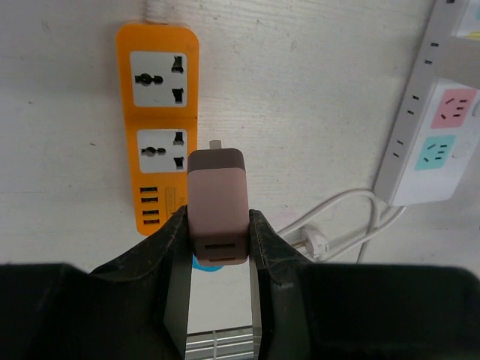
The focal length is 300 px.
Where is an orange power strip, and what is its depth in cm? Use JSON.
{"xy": [158, 135], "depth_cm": 20.3}
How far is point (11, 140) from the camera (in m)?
0.21
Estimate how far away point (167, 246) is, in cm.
9.5
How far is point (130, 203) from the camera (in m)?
0.26
